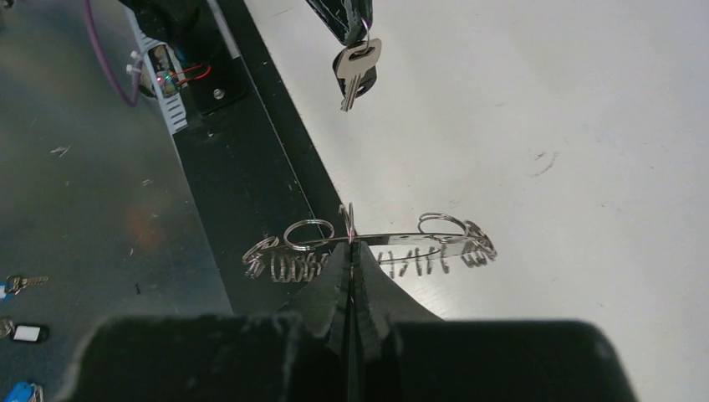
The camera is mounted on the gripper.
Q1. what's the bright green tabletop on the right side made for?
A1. that surface is white or pale grey, not green

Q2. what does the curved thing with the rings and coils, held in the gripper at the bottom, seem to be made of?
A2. it looks like it's made of shiny silvery metal.

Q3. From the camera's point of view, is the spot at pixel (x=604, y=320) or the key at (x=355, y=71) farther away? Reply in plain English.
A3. The spot at pixel (x=604, y=320) lies farther out.

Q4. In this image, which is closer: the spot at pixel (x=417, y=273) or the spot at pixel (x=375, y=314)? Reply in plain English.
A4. The spot at pixel (x=375, y=314) sits closer.

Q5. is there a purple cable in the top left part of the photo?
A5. yes, there is

